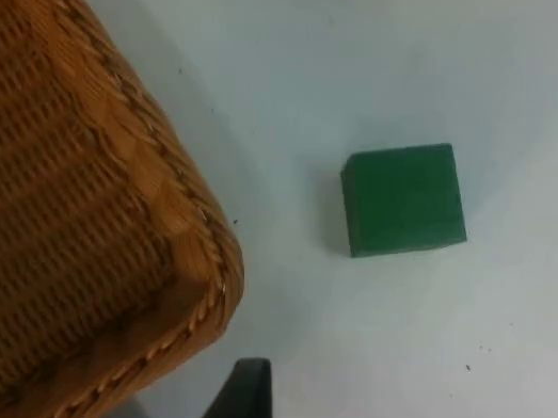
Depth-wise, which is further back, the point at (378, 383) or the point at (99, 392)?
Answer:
point at (378, 383)
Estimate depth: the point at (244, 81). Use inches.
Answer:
14.5
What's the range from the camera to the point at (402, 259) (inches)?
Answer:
13.9
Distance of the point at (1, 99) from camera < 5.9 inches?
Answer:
No
